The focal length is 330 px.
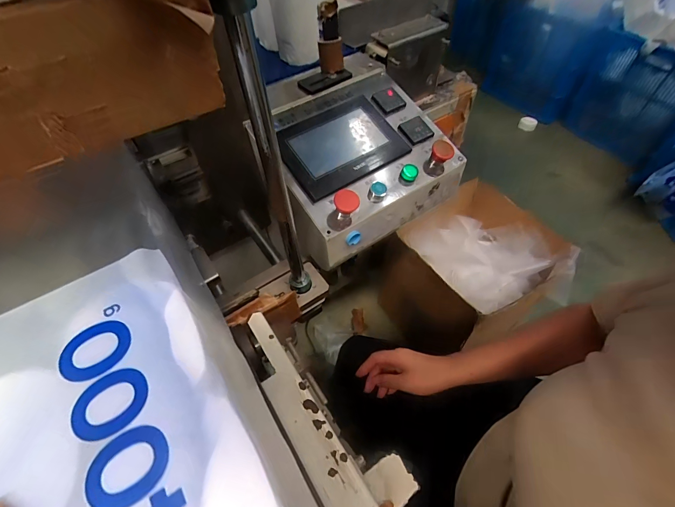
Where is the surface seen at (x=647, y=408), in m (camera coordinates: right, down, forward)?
(0.186, 0.093, 0.198)

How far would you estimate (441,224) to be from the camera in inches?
41.39

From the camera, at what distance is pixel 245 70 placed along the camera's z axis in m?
0.260

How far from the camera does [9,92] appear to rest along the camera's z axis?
0.543ft

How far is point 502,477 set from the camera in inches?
13.87

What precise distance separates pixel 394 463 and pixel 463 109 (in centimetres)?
86.4

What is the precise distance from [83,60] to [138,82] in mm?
26

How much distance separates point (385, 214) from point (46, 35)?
453 mm

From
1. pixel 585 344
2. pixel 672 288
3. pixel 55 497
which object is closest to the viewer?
pixel 55 497

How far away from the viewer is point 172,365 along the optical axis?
0.191 metres

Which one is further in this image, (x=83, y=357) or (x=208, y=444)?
(x=83, y=357)

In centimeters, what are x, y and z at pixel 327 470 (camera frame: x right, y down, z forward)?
(-0.9, 18.5, 28.3)

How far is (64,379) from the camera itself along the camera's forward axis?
18.9 cm

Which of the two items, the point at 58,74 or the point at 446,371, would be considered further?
the point at 446,371

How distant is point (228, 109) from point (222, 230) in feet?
0.872

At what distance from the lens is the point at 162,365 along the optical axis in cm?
19.1

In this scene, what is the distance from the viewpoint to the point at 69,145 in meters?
0.195

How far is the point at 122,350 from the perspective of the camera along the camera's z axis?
198 millimetres

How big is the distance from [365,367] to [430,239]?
25.05 inches

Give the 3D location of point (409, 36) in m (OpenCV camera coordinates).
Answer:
(0.154, -0.462, 0.707)

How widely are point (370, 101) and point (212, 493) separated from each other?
62.7 cm

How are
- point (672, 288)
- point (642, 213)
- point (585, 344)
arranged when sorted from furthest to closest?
point (642, 213), point (585, 344), point (672, 288)

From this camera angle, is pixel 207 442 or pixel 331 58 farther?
pixel 331 58
